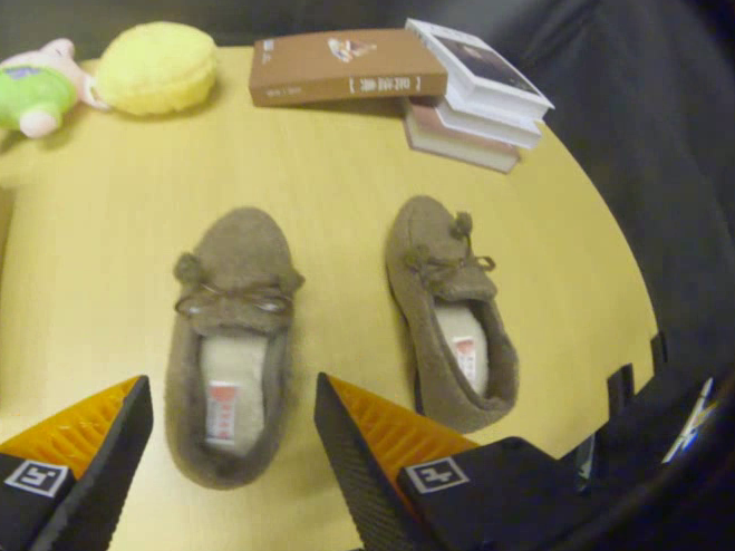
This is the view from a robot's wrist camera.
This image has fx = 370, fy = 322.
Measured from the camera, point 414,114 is 44.8 centimetres away.
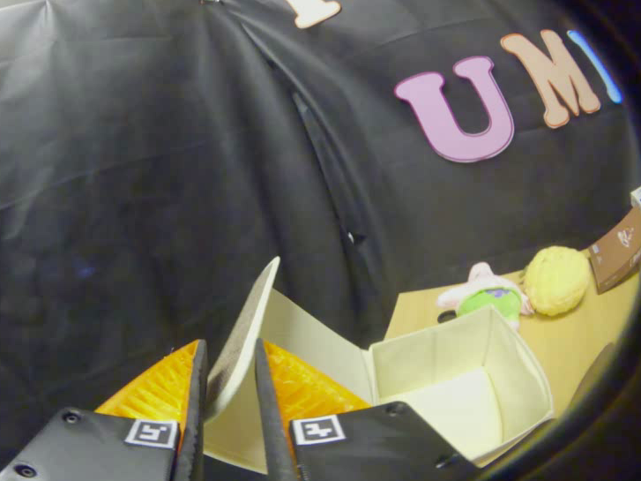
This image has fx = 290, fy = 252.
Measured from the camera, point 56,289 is 33.1 centimetres away.
